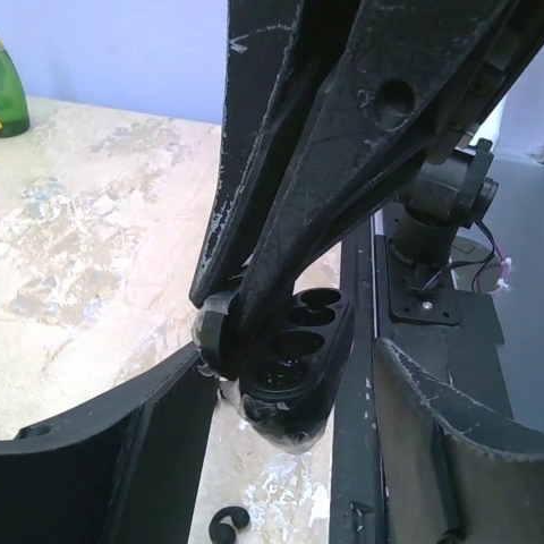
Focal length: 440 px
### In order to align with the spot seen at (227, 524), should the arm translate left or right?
left

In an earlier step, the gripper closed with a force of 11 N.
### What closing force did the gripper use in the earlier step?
The gripper used a closing force of 11 N.

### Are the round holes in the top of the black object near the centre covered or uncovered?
They are uncovered.

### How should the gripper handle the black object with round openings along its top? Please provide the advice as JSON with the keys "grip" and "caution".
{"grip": "Hold it firmly by its sides with moderate force", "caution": "Keep it level and avoid pushing the fingers into the round openings"}

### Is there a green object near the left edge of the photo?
Yes, there is.

